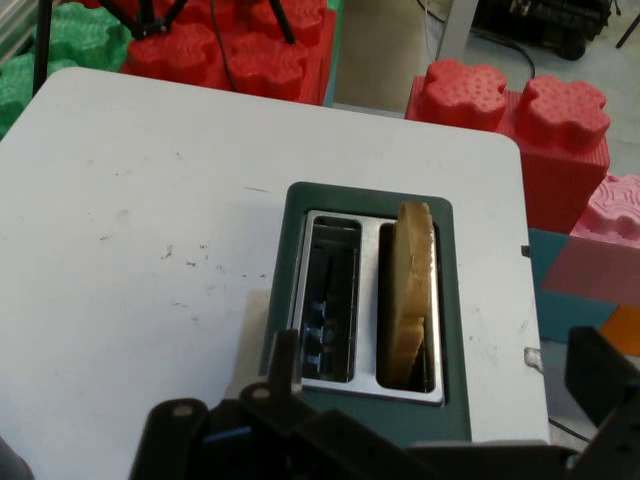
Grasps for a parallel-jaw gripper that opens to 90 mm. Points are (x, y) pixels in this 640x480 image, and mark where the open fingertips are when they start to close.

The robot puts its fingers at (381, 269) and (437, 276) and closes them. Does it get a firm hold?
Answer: Yes

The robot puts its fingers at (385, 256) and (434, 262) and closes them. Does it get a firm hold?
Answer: Yes

